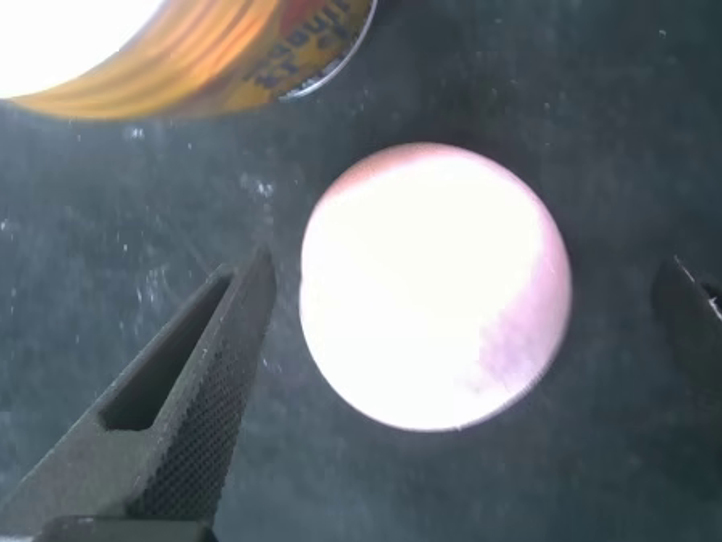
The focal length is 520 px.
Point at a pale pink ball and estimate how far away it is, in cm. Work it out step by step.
Pixel: (436, 288)
Edges: (434, 145), (434, 430)
Apparent size = 430 - 145 = 285 px
Actual size ≈ 6.5 cm
Depth = focal length * actual size / apparent size = 520 * 6.5 / 285 = 11.9 cm
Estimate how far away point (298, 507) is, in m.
0.19
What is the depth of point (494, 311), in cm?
10.8
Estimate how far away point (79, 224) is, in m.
0.15
